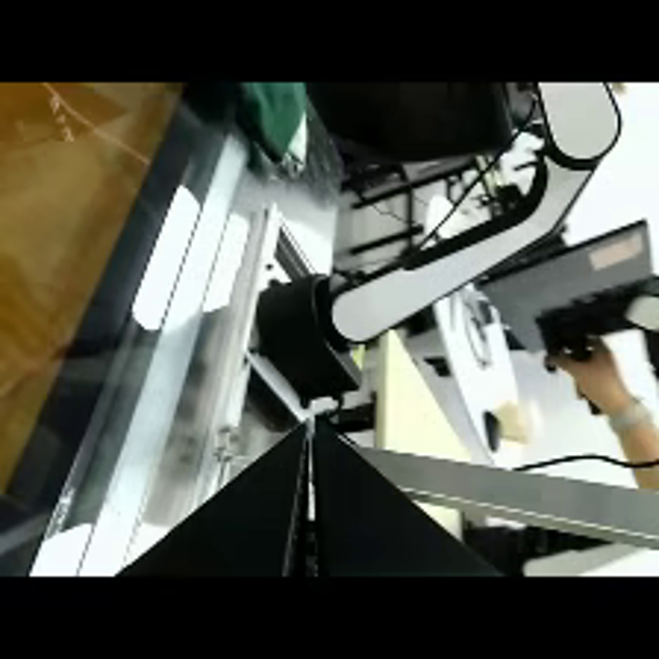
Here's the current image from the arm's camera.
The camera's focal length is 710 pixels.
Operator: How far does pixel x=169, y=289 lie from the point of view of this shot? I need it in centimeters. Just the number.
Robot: 66.4
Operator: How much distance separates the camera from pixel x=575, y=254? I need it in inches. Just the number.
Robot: 63.8
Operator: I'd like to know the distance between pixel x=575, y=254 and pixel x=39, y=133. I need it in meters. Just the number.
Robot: 1.354
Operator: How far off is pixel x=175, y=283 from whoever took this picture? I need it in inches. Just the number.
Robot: 26.6
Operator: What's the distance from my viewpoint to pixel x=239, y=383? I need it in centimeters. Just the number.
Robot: 70.9
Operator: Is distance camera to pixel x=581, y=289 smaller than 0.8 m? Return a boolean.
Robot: False
